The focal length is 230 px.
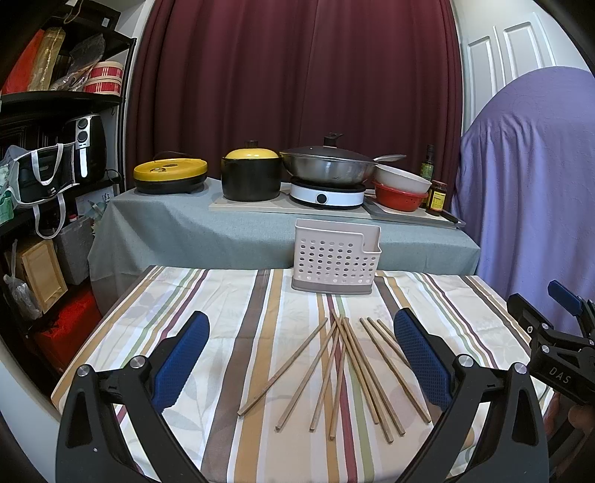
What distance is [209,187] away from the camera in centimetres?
84.8

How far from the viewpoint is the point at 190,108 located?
0.896 m

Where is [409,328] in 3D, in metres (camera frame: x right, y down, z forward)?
(0.053, 0.038, 0.097)

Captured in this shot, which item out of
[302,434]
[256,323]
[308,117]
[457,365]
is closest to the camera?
[457,365]

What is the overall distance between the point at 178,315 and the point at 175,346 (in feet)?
1.207

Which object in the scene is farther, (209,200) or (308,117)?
(308,117)

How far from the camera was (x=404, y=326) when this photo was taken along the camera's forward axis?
10.2cm

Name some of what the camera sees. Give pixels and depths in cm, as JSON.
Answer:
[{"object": "striped tablecloth", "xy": [231, 312], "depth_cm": 41.7}, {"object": "perforated beige utensil holder", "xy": [337, 258], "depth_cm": 47.0}, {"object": "wooden chopsticks", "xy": [340, 377], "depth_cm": 29.4}]

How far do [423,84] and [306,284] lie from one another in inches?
46.30

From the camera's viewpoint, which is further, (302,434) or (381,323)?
(381,323)

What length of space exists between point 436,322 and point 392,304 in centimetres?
11.3

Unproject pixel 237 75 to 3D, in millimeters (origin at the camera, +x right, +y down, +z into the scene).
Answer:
(-310, -863, 854)

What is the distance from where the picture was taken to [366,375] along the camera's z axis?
0.297 metres

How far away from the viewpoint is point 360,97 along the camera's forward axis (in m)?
0.899

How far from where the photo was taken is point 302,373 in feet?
0.993

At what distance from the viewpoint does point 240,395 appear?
0.256 metres

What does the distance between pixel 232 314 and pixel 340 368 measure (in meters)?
0.225

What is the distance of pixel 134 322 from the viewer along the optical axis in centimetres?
33.8
